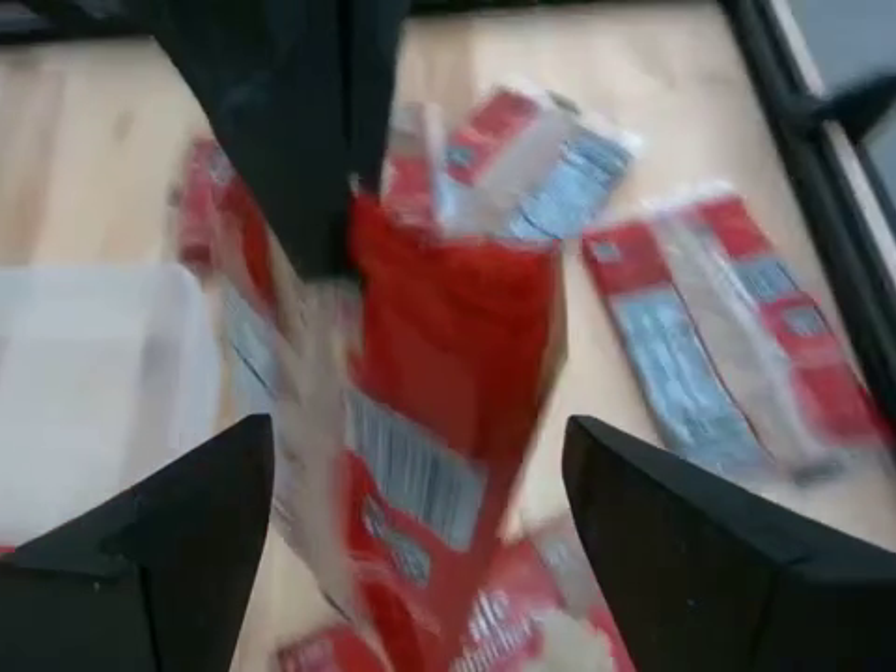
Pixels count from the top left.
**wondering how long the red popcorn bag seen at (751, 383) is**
~16.5 centimetres

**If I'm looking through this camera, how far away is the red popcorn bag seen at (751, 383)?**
~30.0 centimetres

